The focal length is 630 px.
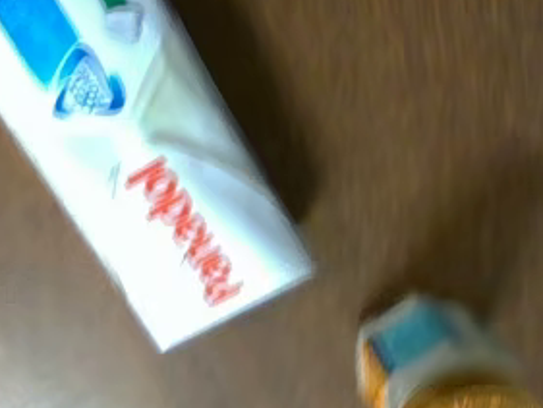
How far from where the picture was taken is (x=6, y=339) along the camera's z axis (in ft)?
0.68

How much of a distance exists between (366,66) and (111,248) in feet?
0.31

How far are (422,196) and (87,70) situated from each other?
0.12 m

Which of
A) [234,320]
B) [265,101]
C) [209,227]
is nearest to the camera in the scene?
[209,227]

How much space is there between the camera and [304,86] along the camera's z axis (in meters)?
0.20

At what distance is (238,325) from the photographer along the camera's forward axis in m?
0.22

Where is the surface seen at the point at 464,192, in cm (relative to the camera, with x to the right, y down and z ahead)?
(6.2, -0.3, 22.1)

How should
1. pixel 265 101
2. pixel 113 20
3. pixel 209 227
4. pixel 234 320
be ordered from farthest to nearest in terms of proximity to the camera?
pixel 234 320, pixel 265 101, pixel 209 227, pixel 113 20

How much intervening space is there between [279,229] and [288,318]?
0.194ft

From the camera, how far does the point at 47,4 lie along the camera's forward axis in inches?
5.57

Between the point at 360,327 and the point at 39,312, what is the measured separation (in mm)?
115

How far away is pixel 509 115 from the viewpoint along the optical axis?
0.21m

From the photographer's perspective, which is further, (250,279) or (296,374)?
(296,374)

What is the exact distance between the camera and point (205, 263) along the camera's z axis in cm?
17.4

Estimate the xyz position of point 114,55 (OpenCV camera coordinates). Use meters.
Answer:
(-0.038, -0.036, 0.150)

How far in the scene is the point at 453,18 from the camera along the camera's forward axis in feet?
0.65

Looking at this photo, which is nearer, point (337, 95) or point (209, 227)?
point (209, 227)

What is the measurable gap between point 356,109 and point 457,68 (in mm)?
32

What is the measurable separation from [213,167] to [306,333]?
0.09 metres

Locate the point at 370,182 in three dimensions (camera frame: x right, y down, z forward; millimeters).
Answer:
(31, -7, 213)

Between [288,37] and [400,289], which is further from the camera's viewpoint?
[400,289]

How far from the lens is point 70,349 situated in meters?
0.21

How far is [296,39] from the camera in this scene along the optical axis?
0.626ft
